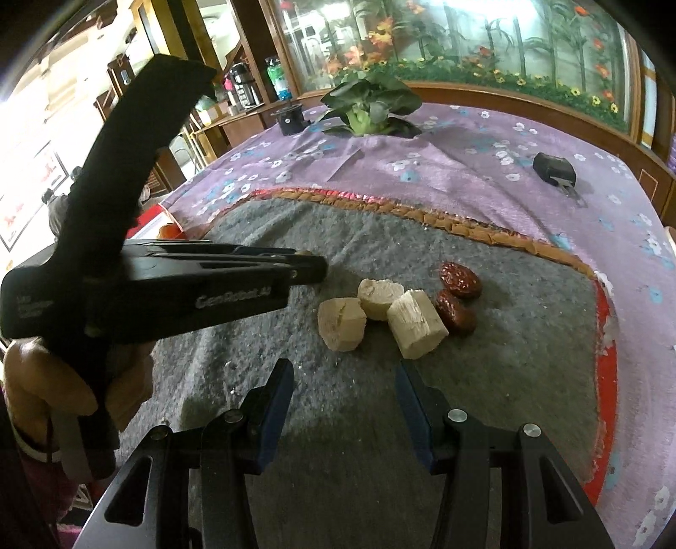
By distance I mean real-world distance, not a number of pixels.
* **distance between the spot at x=259, y=458 and the spot at x=413, y=402:** 6 centimetres
* **direct distance the spot at x=348, y=364–the spot at x=275, y=200:** 20 centimetres
* **distance from camera to the spot at x=275, y=200:** 26 centimetres
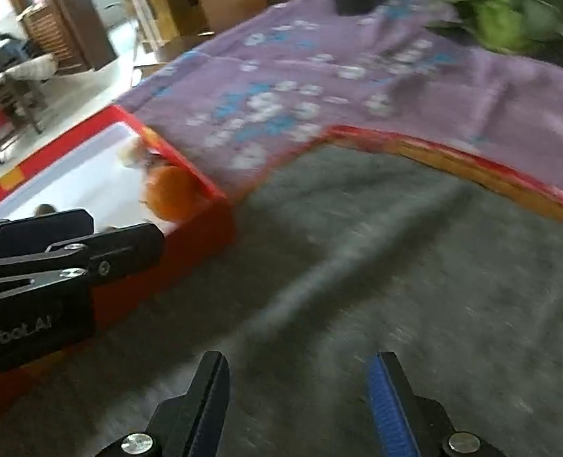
* **distance between the spot at x=234, y=277 and the spot at x=419, y=7:** 44 centimetres
* **direct distance the spot at x=540, y=450–the spot at x=527, y=215:** 12 centimetres
* **distance from camera to the spot at x=234, y=277:** 22 centimetres
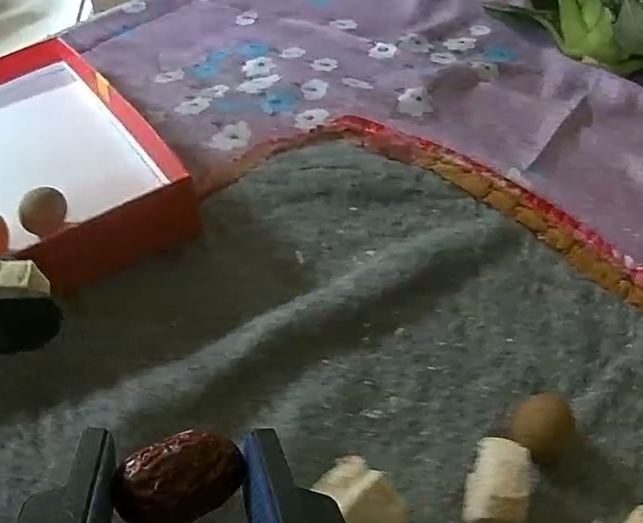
* **distance between the spot at x=128, y=156 and the spot at x=381, y=430:** 20 centimetres
* **direct distance the spot at x=369, y=279–the spot at x=29, y=271:** 12 centimetres
* **distance from camera to the spot at x=29, y=271:** 16 centimetres
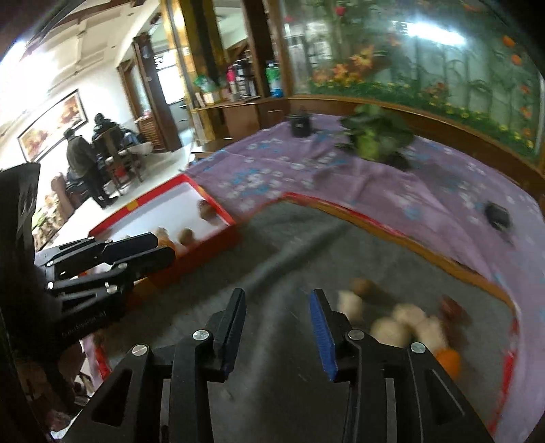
* **distance between the spot at x=108, y=342 and the spot at x=132, y=191:** 302 centimetres
* **direct distance the spot at x=312, y=373–the spot at x=296, y=246:** 14 centimetres
* **distance from camera to the spot at x=423, y=157:** 37 centimetres
